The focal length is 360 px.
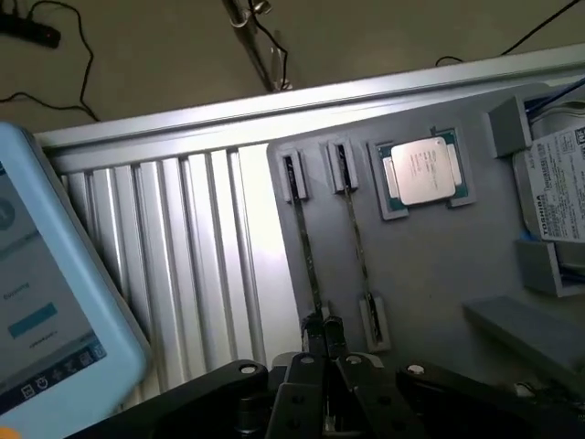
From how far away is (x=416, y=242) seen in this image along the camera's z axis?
10.08 inches

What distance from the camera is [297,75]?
3.725ft

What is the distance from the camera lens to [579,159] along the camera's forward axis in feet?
0.596

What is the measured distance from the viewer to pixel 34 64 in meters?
1.200

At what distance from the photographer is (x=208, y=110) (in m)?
0.278

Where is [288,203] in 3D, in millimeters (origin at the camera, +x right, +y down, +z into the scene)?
(-3, -15, 264)

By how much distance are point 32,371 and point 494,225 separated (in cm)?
34.5

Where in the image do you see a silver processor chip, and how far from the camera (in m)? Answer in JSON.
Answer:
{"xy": [422, 171], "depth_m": 0.244}

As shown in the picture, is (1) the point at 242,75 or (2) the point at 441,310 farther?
(1) the point at 242,75

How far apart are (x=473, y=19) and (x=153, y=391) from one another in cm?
130.1

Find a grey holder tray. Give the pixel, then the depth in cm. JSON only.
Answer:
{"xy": [430, 274], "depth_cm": 25.5}

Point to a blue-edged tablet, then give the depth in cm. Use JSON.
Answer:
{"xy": [41, 302], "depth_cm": 25.2}

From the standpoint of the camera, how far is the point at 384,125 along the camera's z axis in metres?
0.259

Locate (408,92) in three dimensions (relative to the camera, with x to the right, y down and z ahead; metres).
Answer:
(0.087, -0.098, 0.269)

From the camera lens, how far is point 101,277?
252mm

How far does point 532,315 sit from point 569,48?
197 mm

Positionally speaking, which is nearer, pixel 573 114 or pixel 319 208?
pixel 573 114

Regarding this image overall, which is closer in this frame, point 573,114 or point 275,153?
point 573,114

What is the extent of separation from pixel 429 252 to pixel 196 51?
44.76 inches

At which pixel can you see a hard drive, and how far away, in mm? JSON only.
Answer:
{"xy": [548, 184], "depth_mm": 209}

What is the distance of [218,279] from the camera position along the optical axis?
0.281 metres
